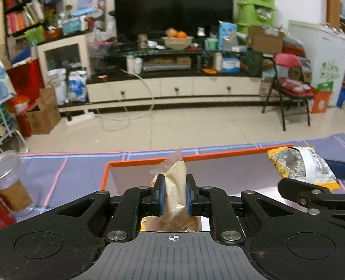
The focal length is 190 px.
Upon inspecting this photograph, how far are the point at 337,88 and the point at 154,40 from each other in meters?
1.922

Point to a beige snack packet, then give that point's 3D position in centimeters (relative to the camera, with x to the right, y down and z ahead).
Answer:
[176,189], at (0.3, 3.4, 13.1)

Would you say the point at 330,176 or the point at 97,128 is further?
the point at 97,128

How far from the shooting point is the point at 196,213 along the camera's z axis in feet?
0.318

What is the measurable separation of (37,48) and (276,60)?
6.356 ft

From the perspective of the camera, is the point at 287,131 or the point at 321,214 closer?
the point at 321,214

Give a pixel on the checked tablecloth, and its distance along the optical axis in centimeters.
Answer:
(74, 168), 39.0 centimeters

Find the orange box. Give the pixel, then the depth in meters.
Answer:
[146,162], 0.260 meters

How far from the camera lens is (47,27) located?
1.262m

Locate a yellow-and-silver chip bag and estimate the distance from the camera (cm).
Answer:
(302, 166), 14.8 cm

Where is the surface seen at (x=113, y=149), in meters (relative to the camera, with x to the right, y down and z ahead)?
(-0.348, 0.055, 1.110)

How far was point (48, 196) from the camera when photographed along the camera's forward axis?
31.9cm

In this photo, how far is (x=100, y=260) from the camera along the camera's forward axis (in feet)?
0.164

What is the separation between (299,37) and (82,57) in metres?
2.013

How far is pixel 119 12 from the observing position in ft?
4.387

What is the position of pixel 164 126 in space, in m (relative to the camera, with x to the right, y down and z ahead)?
(-0.056, -0.089, 1.292)

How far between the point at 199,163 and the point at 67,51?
1.600m

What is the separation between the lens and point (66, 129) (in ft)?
4.279

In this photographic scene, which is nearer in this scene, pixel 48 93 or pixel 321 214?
pixel 321 214

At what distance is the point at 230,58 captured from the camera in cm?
135.9

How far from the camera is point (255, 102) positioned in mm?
1548
